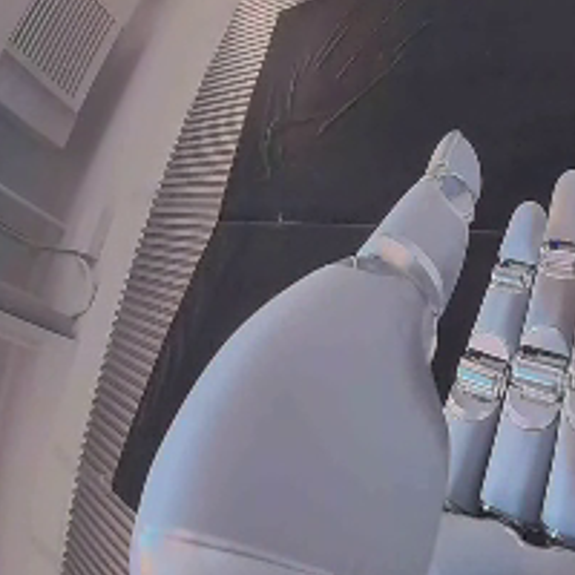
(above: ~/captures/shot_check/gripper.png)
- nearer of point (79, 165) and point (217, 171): point (217, 171)
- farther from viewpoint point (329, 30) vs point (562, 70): point (329, 30)
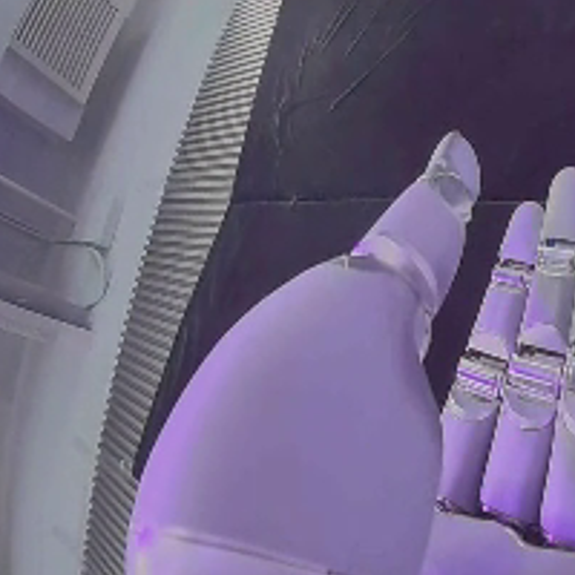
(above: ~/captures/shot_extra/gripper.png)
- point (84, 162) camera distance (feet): 6
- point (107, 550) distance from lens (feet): 4
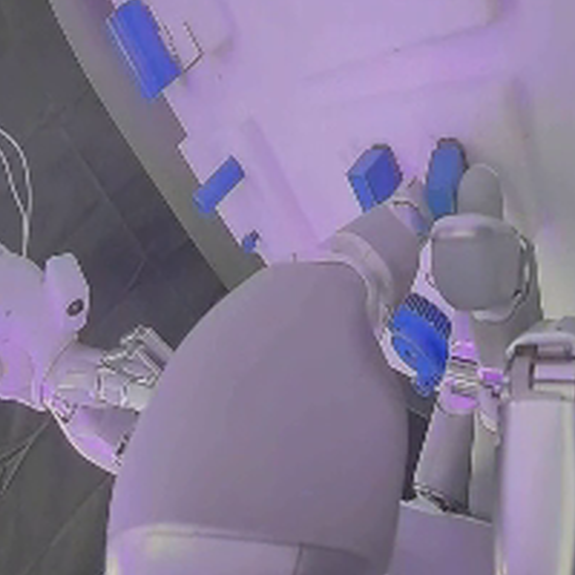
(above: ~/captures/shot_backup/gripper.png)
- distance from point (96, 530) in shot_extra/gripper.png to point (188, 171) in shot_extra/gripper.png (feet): 4
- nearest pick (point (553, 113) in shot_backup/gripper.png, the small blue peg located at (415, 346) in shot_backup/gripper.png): point (553, 113) in shot_backup/gripper.png
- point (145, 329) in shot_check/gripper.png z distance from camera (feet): 5
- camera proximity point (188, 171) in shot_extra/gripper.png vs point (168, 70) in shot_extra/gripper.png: point (188, 171) in shot_extra/gripper.png
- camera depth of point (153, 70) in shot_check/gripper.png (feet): 7
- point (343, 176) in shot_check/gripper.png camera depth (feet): 3
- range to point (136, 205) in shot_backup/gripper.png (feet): 4
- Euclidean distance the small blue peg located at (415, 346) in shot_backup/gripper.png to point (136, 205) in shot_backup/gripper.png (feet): 4
